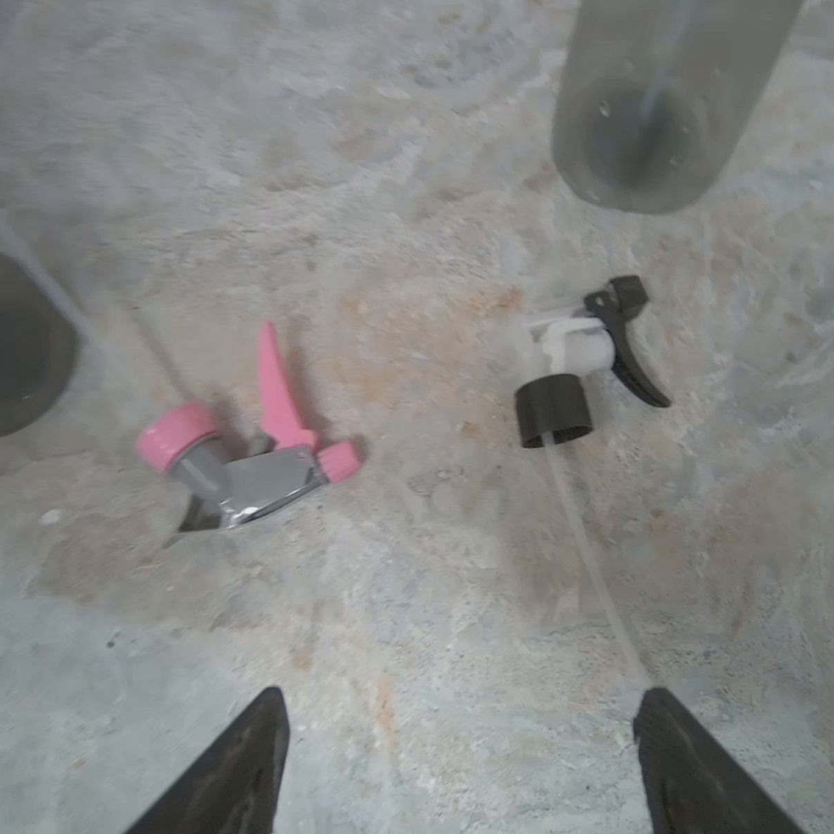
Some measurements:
Q: lateral/vertical alignment correction for the black-and-white spray nozzle
Round it.
A: Right by 5 cm, then up by 3 cm
Q: How far ahead of your fingertips is the black-and-white spray nozzle, counting only the way the gripper faces? Round it.
A: Roughly 14 cm
